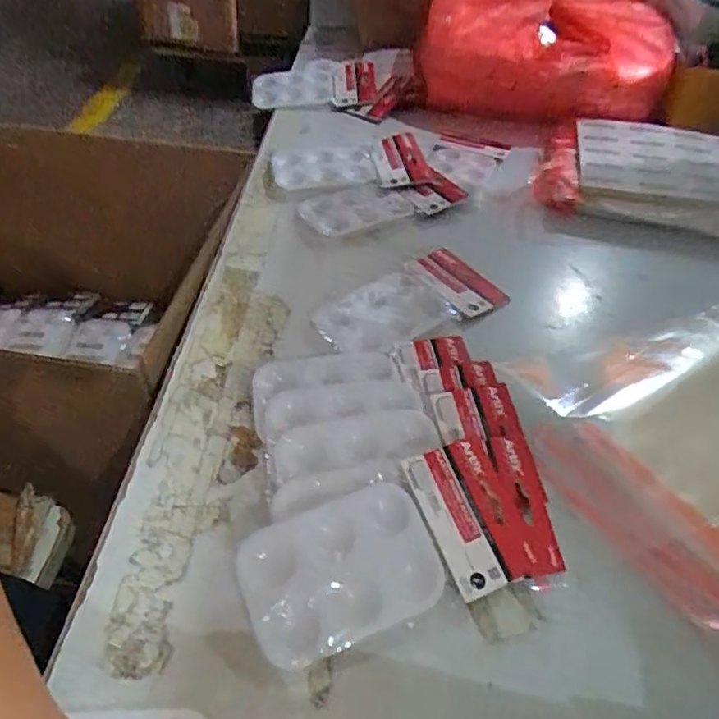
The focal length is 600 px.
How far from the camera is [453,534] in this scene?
402 millimetres

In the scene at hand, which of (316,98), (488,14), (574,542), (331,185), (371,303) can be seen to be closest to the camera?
(574,542)

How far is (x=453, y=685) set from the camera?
0.358 m

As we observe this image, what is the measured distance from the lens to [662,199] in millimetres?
700

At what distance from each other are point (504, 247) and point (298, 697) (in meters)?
0.492

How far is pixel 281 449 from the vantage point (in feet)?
1.447

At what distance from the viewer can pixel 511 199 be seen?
0.746 metres

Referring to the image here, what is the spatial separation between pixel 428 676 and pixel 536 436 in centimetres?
20.1

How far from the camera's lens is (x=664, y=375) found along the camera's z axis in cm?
55.5

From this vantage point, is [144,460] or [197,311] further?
[197,311]

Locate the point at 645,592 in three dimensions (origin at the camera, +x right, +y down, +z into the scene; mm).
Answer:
(191, 156, 400)

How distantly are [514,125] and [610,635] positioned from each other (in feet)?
2.301

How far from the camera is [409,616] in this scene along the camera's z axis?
14.82 inches

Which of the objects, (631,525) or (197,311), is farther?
(197,311)

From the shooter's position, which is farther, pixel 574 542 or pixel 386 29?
pixel 386 29

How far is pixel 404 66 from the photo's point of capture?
94.5cm

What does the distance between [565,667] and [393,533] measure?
0.430ft

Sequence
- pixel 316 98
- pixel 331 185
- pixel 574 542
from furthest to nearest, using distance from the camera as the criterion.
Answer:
pixel 316 98
pixel 331 185
pixel 574 542

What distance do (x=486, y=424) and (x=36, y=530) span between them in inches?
17.59

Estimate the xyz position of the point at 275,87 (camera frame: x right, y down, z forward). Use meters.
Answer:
(-0.128, -0.413, 0.907)

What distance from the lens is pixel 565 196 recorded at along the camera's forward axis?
0.719 metres

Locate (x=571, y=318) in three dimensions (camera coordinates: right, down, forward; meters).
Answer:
(0.211, -0.040, 0.594)

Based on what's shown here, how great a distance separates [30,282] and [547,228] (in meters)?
0.868
